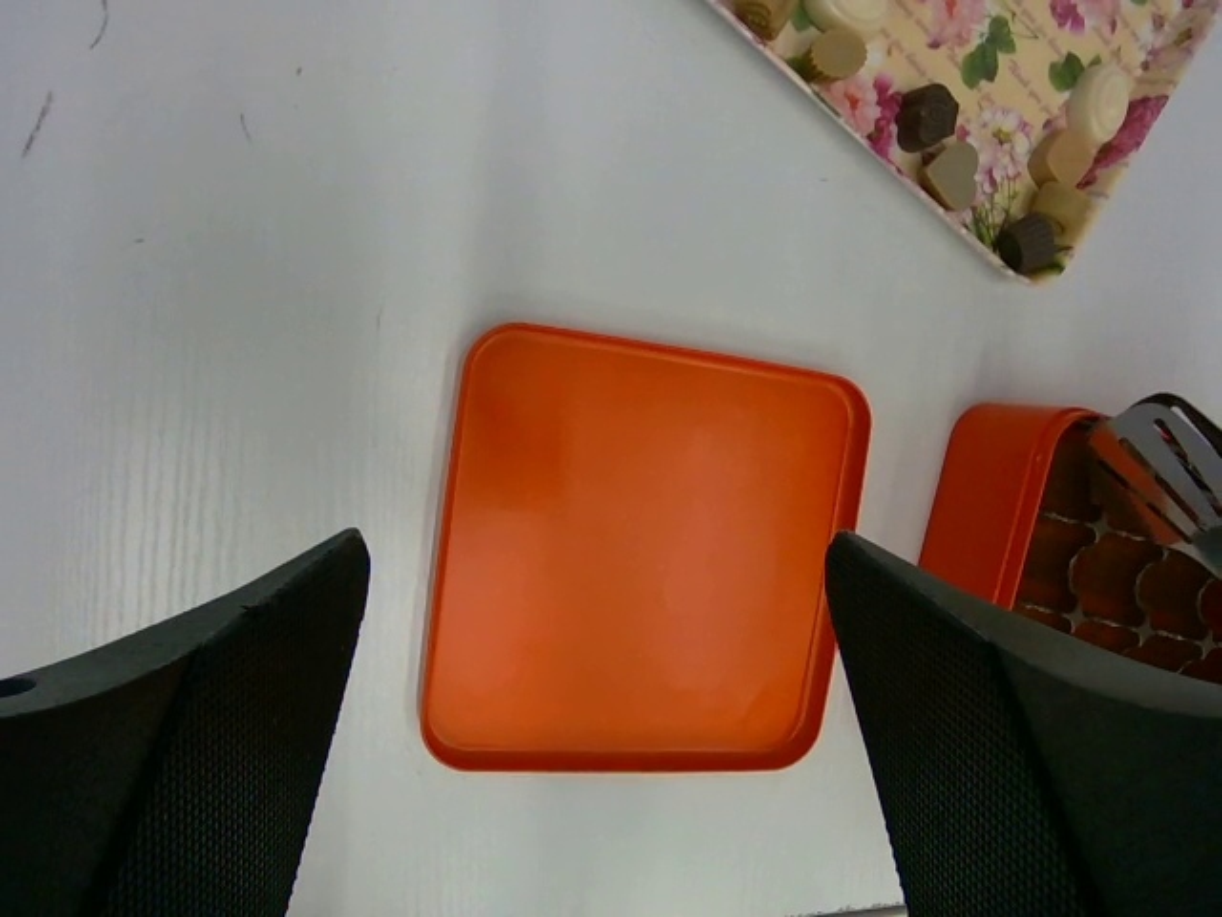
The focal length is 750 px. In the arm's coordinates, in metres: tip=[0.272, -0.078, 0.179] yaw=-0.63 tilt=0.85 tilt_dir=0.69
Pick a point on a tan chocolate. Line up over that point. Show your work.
Tan chocolate: at (948, 176)
Where the gripper would land: (492, 482)
Gap right in the picture ≈ 0.201 m
Gap up in the picture ≈ 0.134 m
Picture right, in the arm's axes = (cos(yaw), sin(yaw)) = (cos(-0.63), sin(-0.63)) = (0.808, -0.589)
Picture up, in the arm's axes = (-sin(yaw), cos(yaw)) = (0.589, 0.808)
Move = gap right × picture right + gap up × picture up = 0.201 × (0.808, -0.589) + 0.134 × (0.589, 0.808) = (0.241, -0.010) m
New position = tip + move = (0.272, -0.078) + (0.241, -0.010) = (0.513, -0.088) m
Distance to move = √(0.241² + (-0.010)²) = 0.241 m
Lined up before moving (within 0.02 m)? 0.241 ≥ 0.02, so no
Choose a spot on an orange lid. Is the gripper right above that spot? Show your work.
Orange lid: at (652, 497)
Where the gripper would land: (492, 482)
Gap right in the picture ≈ 0.069 m
Gap up in the picture ≈ -0.008 m
Picture right, in the arm's axes = (cos(yaw), sin(yaw)) = (cos(-0.63), sin(-0.63)) = (0.808, -0.589)
Picture up, in the arm's axes = (-sin(yaw), cos(yaw)) = (0.589, 0.808)
Move = gap right × picture right + gap up × picture up = 0.069 × (0.808, -0.589) + (-0.008) × (0.589, 0.808) = (0.051, -0.047) m
New position = tip + move = (0.272, -0.078) + (0.051, -0.047) = (0.323, -0.125) m
Distance to move = √(0.051² + (-0.047)²) = 0.069 m
Lined up (within 0.02 m)? 0.069 ≥ 0.02, so no
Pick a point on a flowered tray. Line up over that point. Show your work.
Flowered tray: at (1012, 58)
Where the gripper would land: (492, 482)
Gap right in the picture ≈ 0.243 m
Gap up in the picture ≈ 0.195 m
Picture right, in the arm's axes = (cos(yaw), sin(yaw)) = (cos(-0.63), sin(-0.63)) = (0.808, -0.589)
Picture up, in the arm's axes = (-sin(yaw), cos(yaw)) = (0.589, 0.808)
Move = gap right × picture right + gap up × picture up = 0.243 × (0.808, -0.589) + 0.195 × (0.589, 0.808) = (0.311, 0.014) m
New position = tip + move = (0.272, -0.078) + (0.311, 0.014) = (0.583, -0.064) m
Distance to move = √(0.311² + 0.014²) = 0.311 m
Lined up before moving (within 0.02 m)? 0.311 ≥ 0.02, so no
